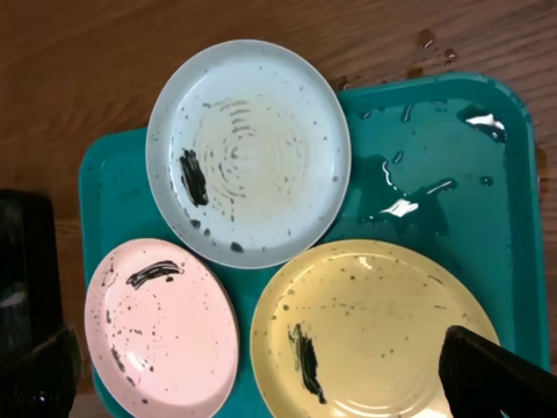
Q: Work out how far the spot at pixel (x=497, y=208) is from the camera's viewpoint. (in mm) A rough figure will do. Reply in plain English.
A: The spot at pixel (x=497, y=208) is at a depth of 270mm.
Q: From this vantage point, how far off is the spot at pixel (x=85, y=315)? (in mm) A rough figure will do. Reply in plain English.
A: The spot at pixel (x=85, y=315) is at a depth of 394mm.
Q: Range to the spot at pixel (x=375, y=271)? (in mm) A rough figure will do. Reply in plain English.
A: The z-distance from the camera to the spot at pixel (x=375, y=271) is 298mm.
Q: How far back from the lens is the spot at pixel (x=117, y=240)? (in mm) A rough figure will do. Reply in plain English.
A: The camera is separated from the spot at pixel (x=117, y=240) by 399mm.
